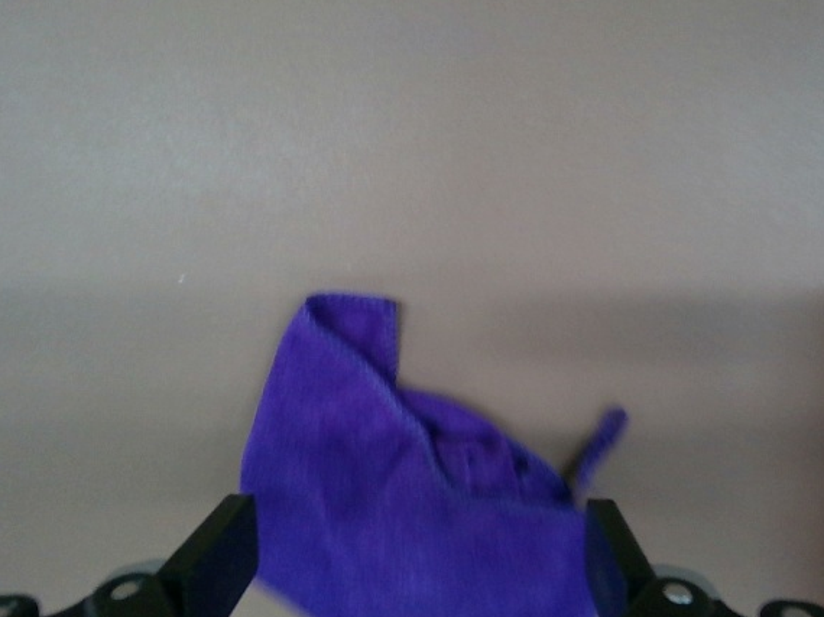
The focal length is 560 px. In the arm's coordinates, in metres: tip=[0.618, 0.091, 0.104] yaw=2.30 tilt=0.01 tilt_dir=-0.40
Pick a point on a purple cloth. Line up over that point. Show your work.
Purple cloth: pixel (412, 528)
Going straight down, the gripper lands at: (438, 413)
Gap right in the image: about -0.012 m
Gap up in the image: about -0.048 m
Image right, in the arm's axes = (cos(yaw), sin(yaw)) = (cos(2.30), sin(2.30)) = (-0.666, 0.746)
Image up, in the arm's axes = (-sin(yaw), cos(yaw)) = (-0.746, -0.666)
Move = gap right * image right + gap up * image up = -0.012 * (-0.666, 0.746) + (-0.048) * (-0.746, -0.666) = (0.044, 0.023) m
Goal = tip + move = (0.618, 0.091) + (0.044, 0.023) = (0.662, 0.114) m
Length of the move = sqrt(0.044^2 + 0.023^2) = 0.050 m
Lined up already (within 0.02 m)? 0.050 >= 0.02, so no
